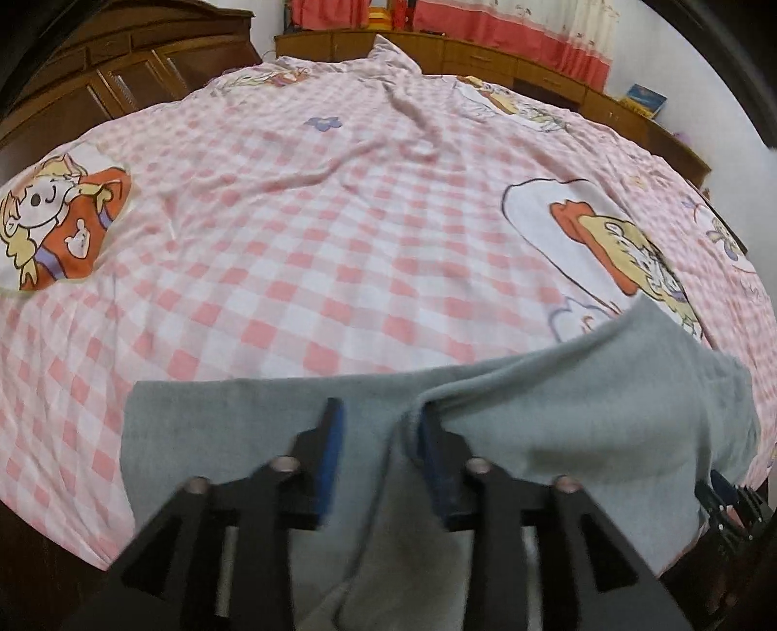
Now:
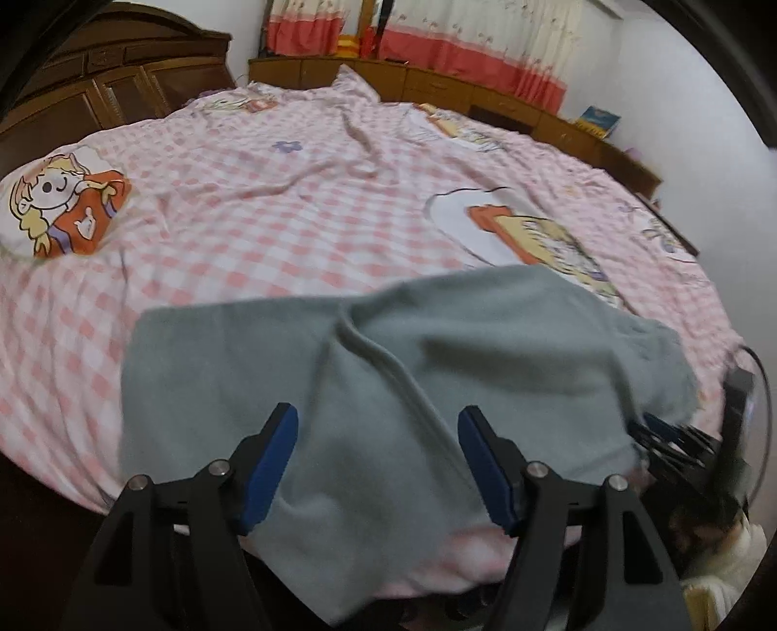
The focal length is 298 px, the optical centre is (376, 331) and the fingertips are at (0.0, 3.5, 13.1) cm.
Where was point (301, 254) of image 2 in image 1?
[350, 282]
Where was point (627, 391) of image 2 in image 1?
[707, 453]
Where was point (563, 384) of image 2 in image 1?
[658, 462]
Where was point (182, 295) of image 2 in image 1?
[184, 358]
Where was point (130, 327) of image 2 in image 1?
[121, 399]
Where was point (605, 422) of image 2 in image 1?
[683, 492]
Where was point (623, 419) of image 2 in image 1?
[695, 482]
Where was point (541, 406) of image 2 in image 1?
[633, 493]
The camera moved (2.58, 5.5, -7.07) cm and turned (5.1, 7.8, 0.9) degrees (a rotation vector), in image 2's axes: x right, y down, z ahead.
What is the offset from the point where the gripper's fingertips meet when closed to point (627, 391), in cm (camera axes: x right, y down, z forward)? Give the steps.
In image 1: (707, 453)
Lens distortion: too large to triangulate
Estimated depth ~ 20.5 cm
Right of the camera ~ 24.0 cm
Down from the camera ~ 5.8 cm
From the fingertips = (right, down, depth) - fingertips = (24.0, 5.8, 20.5) - (0.0, 3.5, 13.1) = (24.0, 2.3, 7.4) cm
Between the fingers? no
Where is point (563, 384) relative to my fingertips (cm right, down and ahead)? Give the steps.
In image 1: (658, 462)
Lens distortion: too large to triangulate
Estimated depth ~ 20.9 cm
Right of the camera ~ 15.5 cm
Down from the camera ~ 4.4 cm
From the fingertips = (right, down, depth) - fingertips = (15.5, 4.4, 20.9) - (0.0, 3.5, 13.1) = (15.5, 0.9, 7.8) cm
Between the fingers? no
